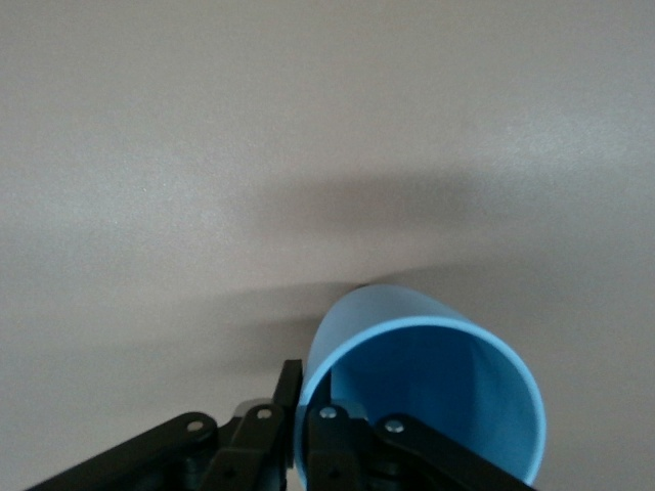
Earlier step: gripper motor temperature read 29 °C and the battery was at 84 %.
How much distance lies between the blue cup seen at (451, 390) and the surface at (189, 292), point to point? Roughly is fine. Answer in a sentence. Measured point to point, the blue cup seen at (451, 390) and the surface at (189, 292) are 14 cm apart.
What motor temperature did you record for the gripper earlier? The gripper motor temperature was 29 °C.
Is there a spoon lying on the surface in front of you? No, there isn't.
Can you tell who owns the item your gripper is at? No, the photo can't show that.
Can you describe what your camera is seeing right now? My black gripper is at a light blue cup with its open end facing the camera, against a plain greyish surface with soft shadows.
